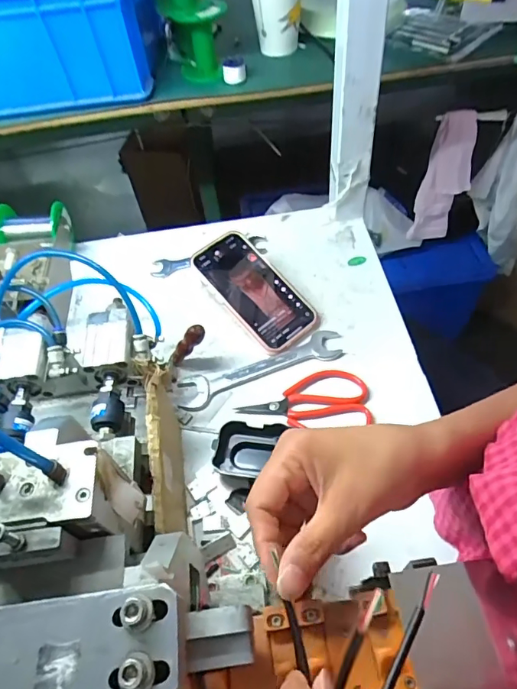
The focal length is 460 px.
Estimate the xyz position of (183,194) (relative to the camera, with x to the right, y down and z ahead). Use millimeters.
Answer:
(-254, -512, 1574)

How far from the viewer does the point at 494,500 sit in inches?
9.23

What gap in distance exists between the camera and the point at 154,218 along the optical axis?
1.718m

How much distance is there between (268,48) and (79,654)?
27.66 inches

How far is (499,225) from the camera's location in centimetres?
94.1

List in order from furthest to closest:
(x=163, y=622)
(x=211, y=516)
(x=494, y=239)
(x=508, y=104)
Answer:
1. (x=494, y=239)
2. (x=508, y=104)
3. (x=211, y=516)
4. (x=163, y=622)

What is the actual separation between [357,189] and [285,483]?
0.440 m

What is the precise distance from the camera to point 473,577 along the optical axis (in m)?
0.249

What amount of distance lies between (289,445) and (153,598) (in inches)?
4.02

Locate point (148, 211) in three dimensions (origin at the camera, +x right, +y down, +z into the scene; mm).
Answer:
(-404, -489, 1703)

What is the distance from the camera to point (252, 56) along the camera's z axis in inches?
24.30

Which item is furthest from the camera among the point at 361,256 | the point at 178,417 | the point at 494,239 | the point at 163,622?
the point at 494,239

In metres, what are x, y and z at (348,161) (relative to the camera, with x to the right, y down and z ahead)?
(0.105, -0.213, 0.538)

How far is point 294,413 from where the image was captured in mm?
456

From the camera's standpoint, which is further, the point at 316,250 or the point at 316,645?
the point at 316,250

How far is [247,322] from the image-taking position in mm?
502

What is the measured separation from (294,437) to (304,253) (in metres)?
0.373

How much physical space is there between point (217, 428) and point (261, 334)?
11.3 cm

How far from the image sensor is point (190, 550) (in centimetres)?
25.5

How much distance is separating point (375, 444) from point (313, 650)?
4.19 inches

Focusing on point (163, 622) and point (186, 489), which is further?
point (186, 489)

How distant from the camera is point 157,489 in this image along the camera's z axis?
0.326 metres

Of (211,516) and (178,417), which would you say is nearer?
(211,516)
